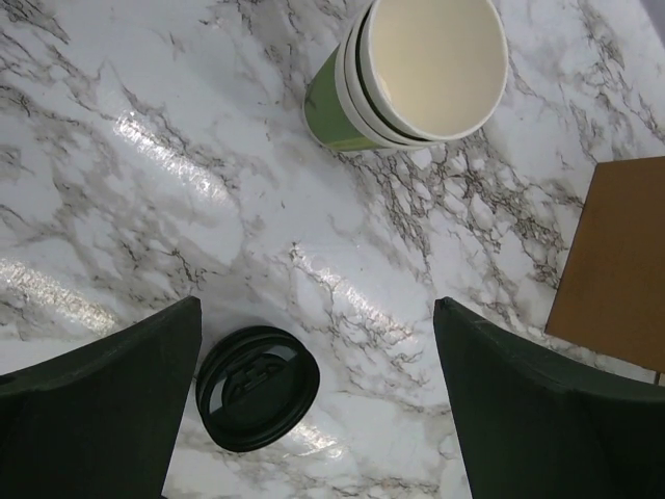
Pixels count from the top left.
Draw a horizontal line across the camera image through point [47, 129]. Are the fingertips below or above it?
In the camera image, the fingertips are below point [47, 129].
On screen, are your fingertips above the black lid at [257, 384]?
Yes.
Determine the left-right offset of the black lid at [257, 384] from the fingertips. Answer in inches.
2.1 in to the left, more or less.
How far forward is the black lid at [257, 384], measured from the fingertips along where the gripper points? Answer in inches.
That'd be 1.6 in.
